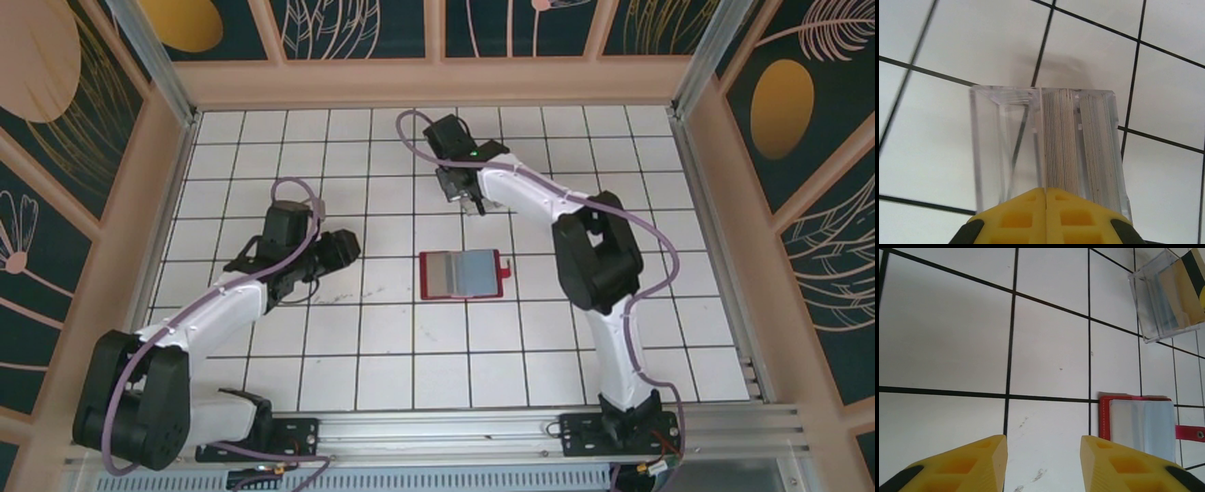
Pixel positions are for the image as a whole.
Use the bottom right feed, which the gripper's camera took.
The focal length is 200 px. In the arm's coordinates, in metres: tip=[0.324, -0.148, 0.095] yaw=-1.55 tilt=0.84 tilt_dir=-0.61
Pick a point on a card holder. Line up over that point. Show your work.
Card holder: pixel (1141, 423)
Where the gripper would land: (985, 428)
Offset right in the picture ≈ 0.201 m
Offset up in the picture ≈ -0.003 m
Picture right, in the arm's axes = (cos(yaw), sin(yaw)) = (cos(-1.55), sin(-1.55)) = (0.021, -1.000)
Picture up, in the arm's axes = (-sin(yaw), cos(yaw)) = (1.000, 0.021)
Move = offset right · picture right + offset up · picture up = 0.201 · (0.021, -1.000) + (-0.003) · (1.000, 0.021) = (0.001, -0.201) m
Goal = tip + move = (0.324, -0.148) + (0.001, -0.201) = (0.325, -0.349) m
Distance to move = √(0.001² + (-0.201)²) = 0.201 m
Lined up before moving (within 0.02 m)? 0.201 ≥ 0.02, so no
